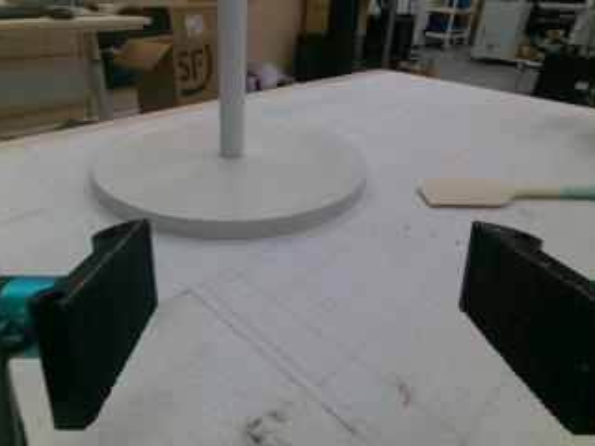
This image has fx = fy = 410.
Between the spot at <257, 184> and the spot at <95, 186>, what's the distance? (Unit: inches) Roughly 4.3 inches in a straight line.
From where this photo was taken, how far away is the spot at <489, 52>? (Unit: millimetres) Approximately 5163 millimetres.
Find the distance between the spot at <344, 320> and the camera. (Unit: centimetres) Close to 18.6 centimetres.
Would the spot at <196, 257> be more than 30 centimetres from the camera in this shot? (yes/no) no
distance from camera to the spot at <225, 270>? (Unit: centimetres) Approximately 21.0 centimetres.
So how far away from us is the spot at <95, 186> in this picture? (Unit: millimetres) Looks like 265 millimetres.
